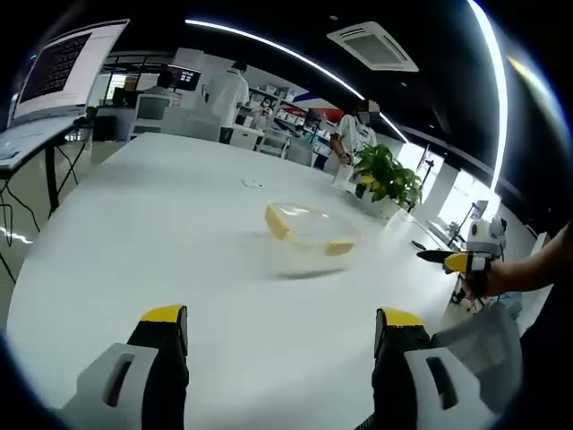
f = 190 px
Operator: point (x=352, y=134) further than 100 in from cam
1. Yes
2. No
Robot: 2. No
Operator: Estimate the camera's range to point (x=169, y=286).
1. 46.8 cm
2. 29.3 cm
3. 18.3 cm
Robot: 3. 18.3 cm
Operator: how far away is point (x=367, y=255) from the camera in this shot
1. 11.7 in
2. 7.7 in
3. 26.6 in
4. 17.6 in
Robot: 4. 17.6 in
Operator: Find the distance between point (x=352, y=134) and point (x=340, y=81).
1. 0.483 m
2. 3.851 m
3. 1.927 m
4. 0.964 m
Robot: 2. 3.851 m
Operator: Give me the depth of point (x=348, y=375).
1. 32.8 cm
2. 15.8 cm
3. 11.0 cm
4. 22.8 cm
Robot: 2. 15.8 cm
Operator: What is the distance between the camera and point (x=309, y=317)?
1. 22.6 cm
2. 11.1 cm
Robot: 1. 22.6 cm
